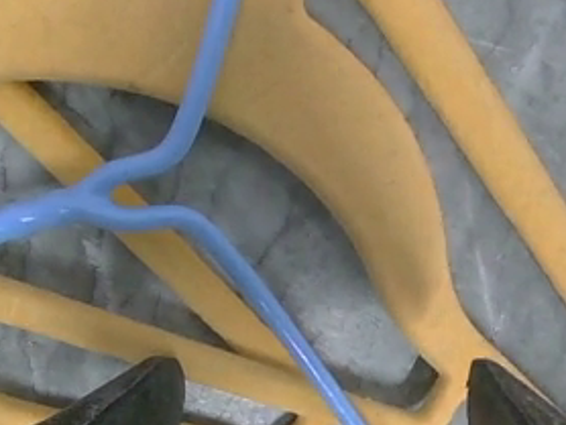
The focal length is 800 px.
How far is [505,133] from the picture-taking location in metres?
0.162

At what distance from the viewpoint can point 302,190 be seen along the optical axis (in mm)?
156

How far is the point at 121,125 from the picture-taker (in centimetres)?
14.3

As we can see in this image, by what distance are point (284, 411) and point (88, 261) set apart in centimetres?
5.4

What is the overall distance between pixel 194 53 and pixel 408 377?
0.282ft

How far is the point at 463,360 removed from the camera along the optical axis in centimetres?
16.9

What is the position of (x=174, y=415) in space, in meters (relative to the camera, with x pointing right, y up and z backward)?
(-0.020, -0.037, -0.144)

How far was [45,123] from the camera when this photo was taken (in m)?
0.138

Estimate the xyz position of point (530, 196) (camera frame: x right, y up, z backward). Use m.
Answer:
(0.053, 0.003, -0.167)

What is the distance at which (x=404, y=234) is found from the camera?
0.508ft

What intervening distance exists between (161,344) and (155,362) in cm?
1.4

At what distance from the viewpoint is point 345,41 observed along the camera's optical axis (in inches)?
5.89

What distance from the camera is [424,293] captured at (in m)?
0.161

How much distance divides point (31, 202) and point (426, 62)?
2.97 inches

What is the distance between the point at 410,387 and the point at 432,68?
2.81 inches

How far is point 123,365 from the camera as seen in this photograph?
15.6cm

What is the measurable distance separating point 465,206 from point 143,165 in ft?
0.221

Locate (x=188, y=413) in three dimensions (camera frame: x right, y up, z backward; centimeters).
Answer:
(-1.9, -4.1, -16.2)
